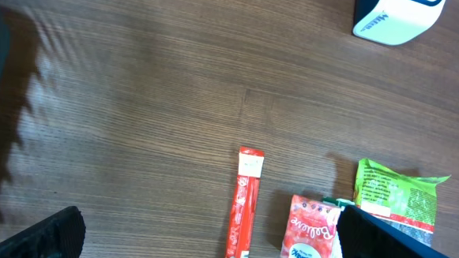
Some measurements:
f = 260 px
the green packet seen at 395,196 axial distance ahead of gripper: 0.18 metres.
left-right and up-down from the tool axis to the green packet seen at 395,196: 0.23 metres to the right, 0.14 metres down.
